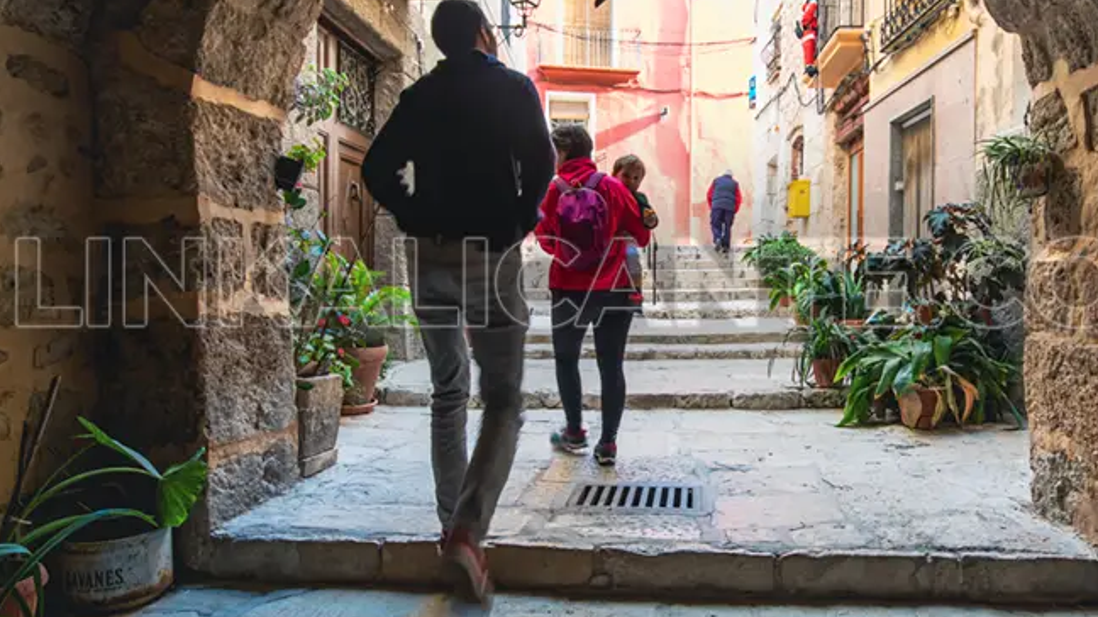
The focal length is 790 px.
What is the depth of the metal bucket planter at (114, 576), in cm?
217.4
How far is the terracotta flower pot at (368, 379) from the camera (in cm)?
429.7
